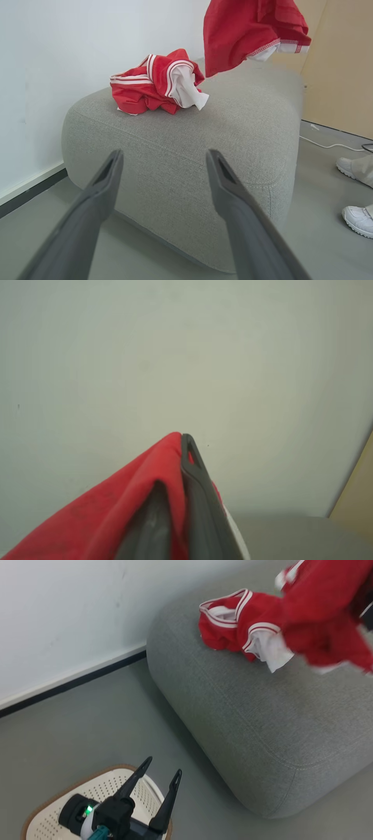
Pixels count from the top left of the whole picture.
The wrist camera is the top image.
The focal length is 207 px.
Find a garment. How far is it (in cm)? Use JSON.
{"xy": [248, 24], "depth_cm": 30.3}
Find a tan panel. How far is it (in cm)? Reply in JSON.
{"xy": [364, 58], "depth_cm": 107.8}
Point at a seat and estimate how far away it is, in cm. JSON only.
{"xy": [189, 157], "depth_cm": 39.3}
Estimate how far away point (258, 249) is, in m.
0.066
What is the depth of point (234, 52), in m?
0.331
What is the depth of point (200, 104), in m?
0.432
